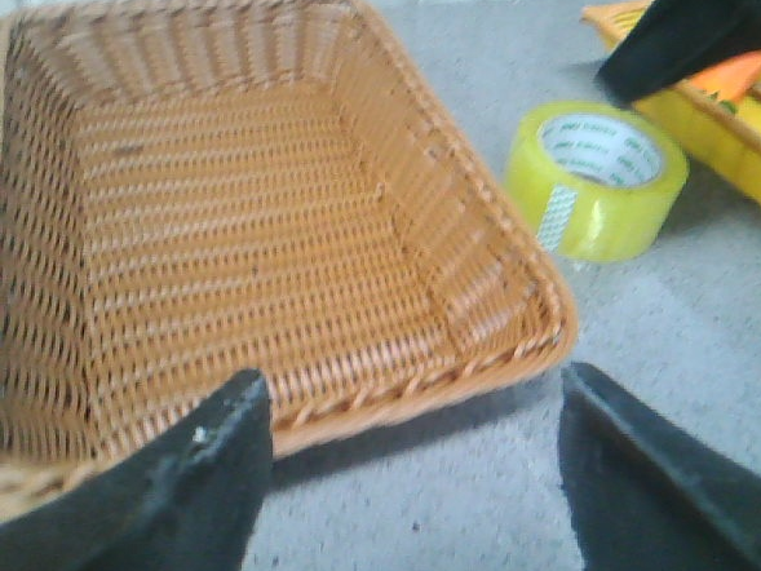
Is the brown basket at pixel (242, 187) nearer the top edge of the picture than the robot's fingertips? yes
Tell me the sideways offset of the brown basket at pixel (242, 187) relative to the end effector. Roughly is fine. 100 mm to the left
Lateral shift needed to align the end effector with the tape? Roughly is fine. 93 mm to the right
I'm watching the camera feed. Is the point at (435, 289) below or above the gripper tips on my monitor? above
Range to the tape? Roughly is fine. approx. 379 mm
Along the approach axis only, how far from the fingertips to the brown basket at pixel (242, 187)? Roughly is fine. approx. 281 mm
